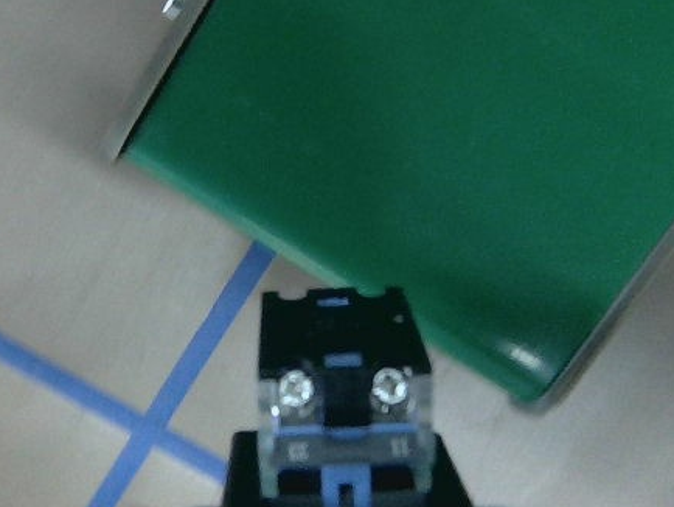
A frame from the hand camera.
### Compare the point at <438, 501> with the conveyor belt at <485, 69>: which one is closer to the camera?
The point at <438, 501>, I think.

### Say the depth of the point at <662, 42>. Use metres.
0.208 m or so.

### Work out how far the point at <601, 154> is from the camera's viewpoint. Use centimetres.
It's 21.4 cm away.

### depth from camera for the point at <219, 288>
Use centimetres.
Around 28.3 cm.

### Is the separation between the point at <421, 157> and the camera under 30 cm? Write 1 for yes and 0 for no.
1

